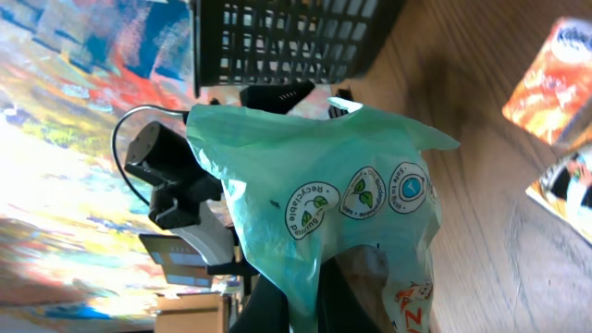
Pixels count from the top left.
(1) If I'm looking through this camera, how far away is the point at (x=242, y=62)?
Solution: 43.4 centimetres.
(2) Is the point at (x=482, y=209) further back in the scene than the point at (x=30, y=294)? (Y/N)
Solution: N.
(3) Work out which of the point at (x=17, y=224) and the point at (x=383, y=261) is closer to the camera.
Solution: The point at (x=383, y=261).
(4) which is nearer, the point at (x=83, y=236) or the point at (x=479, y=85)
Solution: The point at (x=479, y=85).
